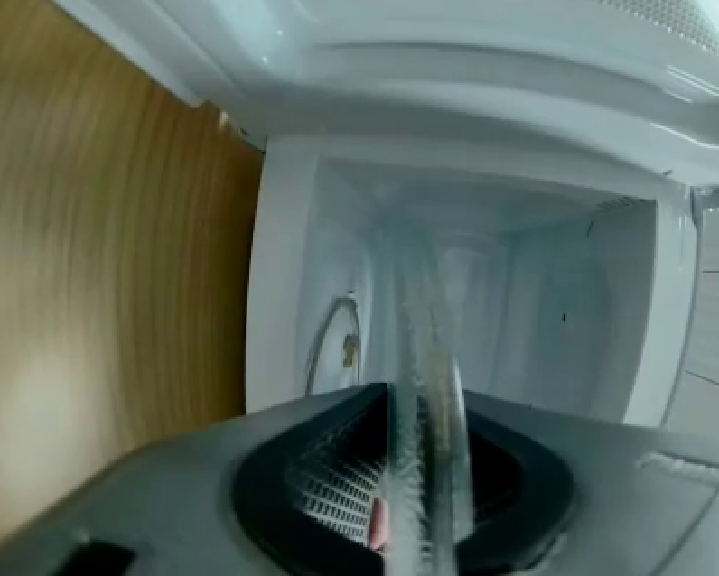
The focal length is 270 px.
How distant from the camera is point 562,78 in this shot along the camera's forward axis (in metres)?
0.05

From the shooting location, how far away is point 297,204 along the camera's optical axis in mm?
120

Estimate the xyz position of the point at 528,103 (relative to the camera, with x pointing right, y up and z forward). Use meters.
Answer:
(0.050, 0.055, 0.062)

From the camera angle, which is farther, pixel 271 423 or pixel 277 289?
pixel 277 289

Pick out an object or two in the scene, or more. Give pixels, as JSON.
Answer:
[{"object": "turntable plate", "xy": [425, 394]}]

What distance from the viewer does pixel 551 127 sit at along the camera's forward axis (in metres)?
0.07

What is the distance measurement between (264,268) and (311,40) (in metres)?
0.10

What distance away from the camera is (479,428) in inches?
2.91

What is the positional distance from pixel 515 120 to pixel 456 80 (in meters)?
0.03

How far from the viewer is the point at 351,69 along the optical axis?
66mm

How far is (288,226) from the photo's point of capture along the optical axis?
0.12m

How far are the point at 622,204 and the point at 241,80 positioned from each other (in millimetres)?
187

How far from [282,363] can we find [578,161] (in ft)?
0.54

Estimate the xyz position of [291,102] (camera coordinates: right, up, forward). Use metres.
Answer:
(-0.025, 0.065, 0.082)

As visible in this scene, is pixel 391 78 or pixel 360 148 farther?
pixel 360 148

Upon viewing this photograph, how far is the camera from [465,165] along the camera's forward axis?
103mm

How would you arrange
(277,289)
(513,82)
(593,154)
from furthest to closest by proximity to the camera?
(277,289), (593,154), (513,82)

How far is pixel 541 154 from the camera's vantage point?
0.294 ft
